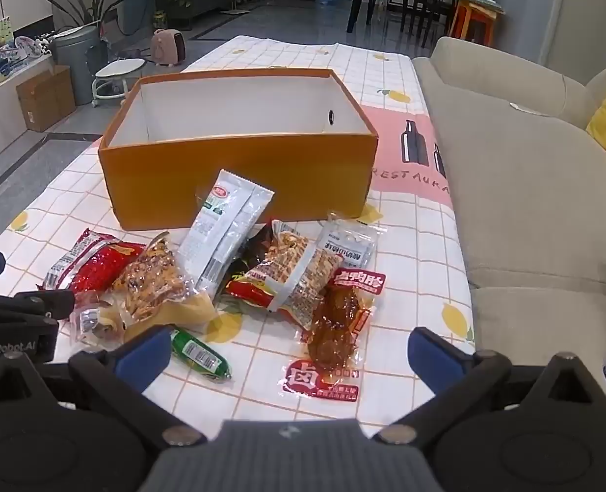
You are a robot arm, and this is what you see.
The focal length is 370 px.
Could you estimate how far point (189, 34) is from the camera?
2.596 m

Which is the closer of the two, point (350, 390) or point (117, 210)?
point (350, 390)

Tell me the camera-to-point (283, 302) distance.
0.310 m

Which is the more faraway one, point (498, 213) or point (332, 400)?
point (498, 213)

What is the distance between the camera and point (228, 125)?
0.547 m

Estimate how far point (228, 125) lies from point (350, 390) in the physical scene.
0.431 m

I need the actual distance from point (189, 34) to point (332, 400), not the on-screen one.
3.136 m

